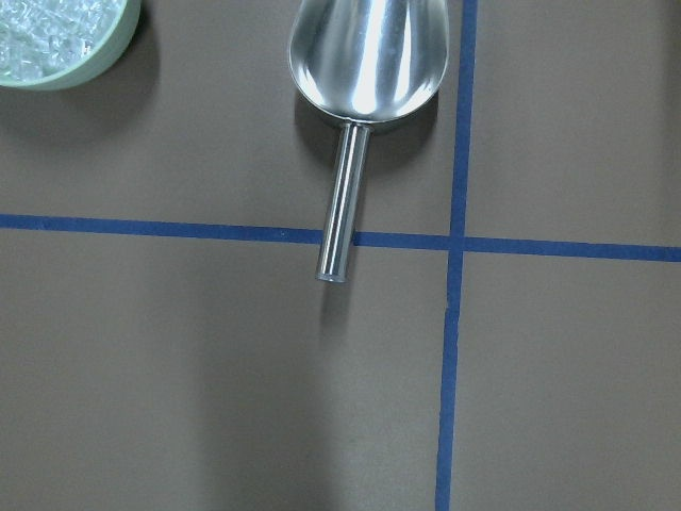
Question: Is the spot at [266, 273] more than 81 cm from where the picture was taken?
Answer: No.

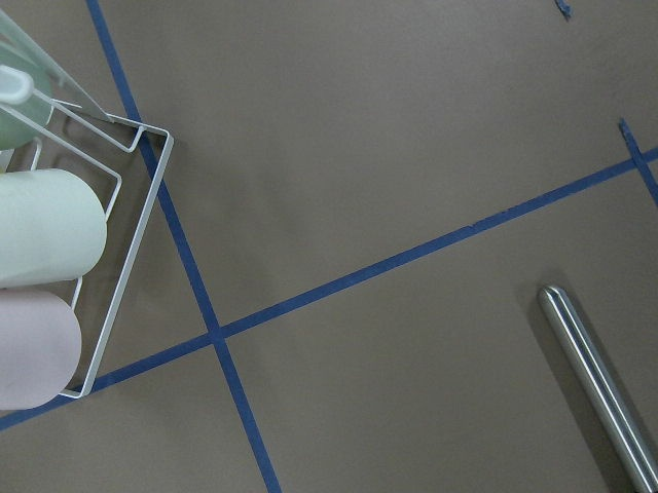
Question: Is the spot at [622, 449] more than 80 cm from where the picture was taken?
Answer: No.

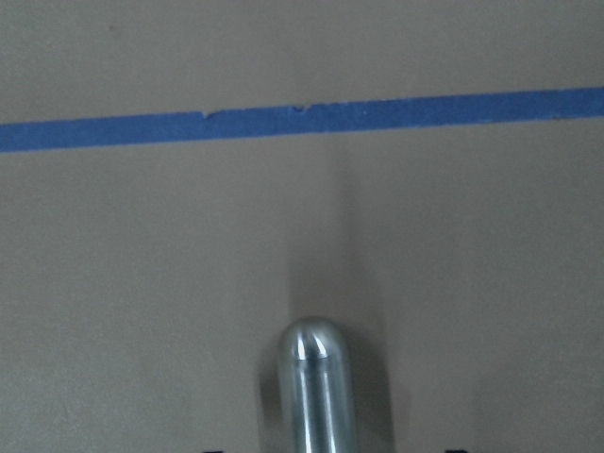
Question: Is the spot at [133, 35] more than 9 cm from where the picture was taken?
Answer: Yes.

